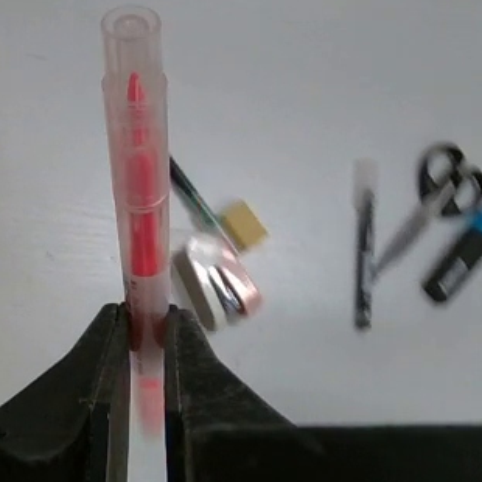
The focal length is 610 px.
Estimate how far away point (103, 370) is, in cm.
10.0
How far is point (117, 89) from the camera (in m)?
0.088
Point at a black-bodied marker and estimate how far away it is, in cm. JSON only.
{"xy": [450, 274], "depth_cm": 48.6}
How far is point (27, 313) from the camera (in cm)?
39.0
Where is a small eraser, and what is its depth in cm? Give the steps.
Location: (240, 221)
Opposite edges: (228, 206), (255, 244)
Apparent size = √((255 - 228)² + (244 - 206)²) = 47 px
Actual size ≈ 3.4 cm
Distance from the camera = focal length × actual size / apparent size = 610 × 3.4 / 47 = 44.1 cm
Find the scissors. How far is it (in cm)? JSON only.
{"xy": [447, 174], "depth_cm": 52.3}
